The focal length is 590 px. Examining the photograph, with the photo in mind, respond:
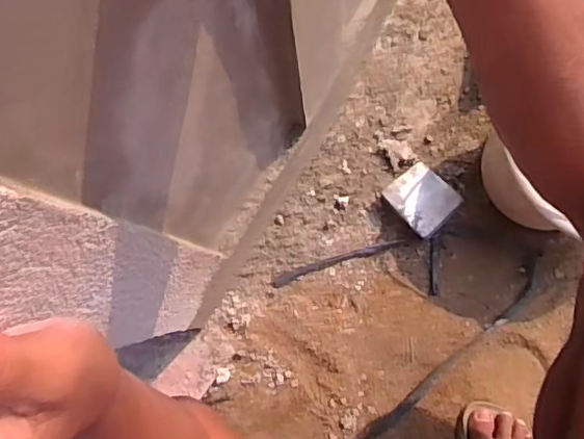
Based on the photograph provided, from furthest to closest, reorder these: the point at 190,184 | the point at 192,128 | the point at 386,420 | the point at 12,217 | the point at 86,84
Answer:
the point at 386,420 → the point at 190,184 → the point at 192,128 → the point at 86,84 → the point at 12,217

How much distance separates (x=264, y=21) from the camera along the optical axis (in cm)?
40.4

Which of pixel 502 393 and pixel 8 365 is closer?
pixel 8 365

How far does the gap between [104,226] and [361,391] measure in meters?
0.530

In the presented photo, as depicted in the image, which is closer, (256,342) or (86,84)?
(86,84)

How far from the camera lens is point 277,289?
0.785m

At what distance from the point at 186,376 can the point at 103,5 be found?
59.7cm

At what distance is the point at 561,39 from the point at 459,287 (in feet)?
1.795

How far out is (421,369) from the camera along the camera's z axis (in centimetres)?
74.8

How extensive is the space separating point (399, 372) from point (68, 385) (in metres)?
0.611

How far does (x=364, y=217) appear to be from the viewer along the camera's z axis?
80.2 cm

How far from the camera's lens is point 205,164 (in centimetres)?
45.9

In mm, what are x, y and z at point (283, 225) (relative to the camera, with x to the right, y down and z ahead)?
(-12, 8, 788)

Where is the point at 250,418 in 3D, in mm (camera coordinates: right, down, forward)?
(-53, 258, 759)

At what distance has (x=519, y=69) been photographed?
0.291 meters

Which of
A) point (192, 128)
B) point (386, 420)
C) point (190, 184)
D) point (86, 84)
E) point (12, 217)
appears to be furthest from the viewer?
point (386, 420)

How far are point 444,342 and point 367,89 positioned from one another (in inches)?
14.07

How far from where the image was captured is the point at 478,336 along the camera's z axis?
0.754 metres

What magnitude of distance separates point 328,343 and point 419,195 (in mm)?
229

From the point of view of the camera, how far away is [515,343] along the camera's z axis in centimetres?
76.6

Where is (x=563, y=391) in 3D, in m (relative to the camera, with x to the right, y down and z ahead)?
(0.237, 0.150, 0.510)

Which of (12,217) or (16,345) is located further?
(12,217)

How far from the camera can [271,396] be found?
76.1 cm
